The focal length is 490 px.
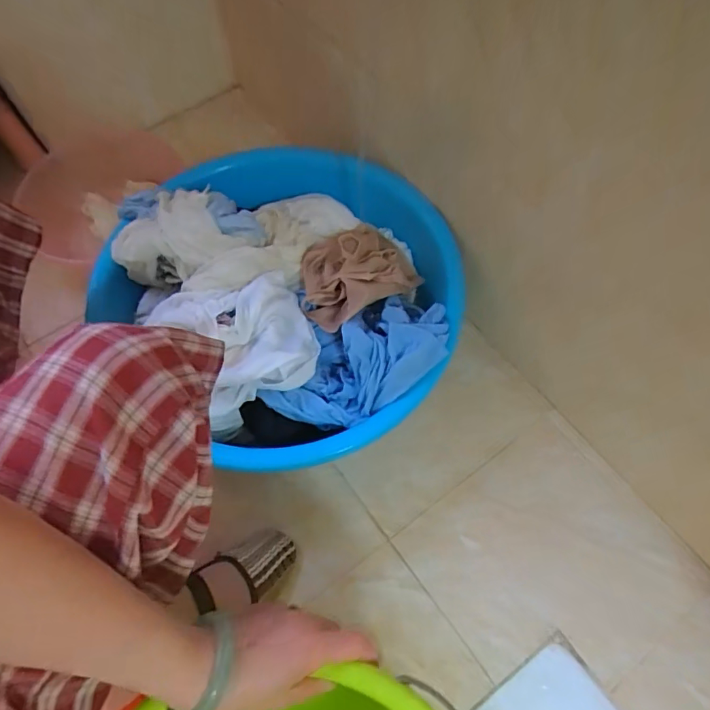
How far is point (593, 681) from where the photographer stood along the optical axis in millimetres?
604

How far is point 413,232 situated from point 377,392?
0.992 ft

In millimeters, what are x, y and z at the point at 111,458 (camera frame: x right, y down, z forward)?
(-147, 63, 297)

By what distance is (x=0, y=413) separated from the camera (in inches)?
11.62

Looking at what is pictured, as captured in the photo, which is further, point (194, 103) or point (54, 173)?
point (194, 103)

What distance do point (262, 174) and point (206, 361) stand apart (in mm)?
445

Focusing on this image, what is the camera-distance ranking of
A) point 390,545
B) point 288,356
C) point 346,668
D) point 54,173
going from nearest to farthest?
point 346,668
point 288,356
point 390,545
point 54,173

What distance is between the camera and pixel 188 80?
95.1 cm

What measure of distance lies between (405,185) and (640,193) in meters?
0.33

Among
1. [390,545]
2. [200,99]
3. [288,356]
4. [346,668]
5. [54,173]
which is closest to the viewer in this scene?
[346,668]

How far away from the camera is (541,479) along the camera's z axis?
27.66 inches

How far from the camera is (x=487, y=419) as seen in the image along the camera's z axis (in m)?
0.75

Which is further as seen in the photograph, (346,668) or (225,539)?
(225,539)

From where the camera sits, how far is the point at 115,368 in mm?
310

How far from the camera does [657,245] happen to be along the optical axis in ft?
1.70

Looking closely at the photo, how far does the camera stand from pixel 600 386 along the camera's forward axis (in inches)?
26.31

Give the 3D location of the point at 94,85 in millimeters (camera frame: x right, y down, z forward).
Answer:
(-543, -561, 1023)

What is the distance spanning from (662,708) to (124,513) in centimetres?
67.2

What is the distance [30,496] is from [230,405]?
1.006 ft

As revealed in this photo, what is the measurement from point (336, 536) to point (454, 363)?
1.073ft

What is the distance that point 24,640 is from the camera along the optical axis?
0.24 m

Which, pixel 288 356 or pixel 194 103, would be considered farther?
pixel 194 103

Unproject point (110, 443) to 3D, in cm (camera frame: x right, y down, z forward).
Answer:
(-14.8, 5.4, 29.8)
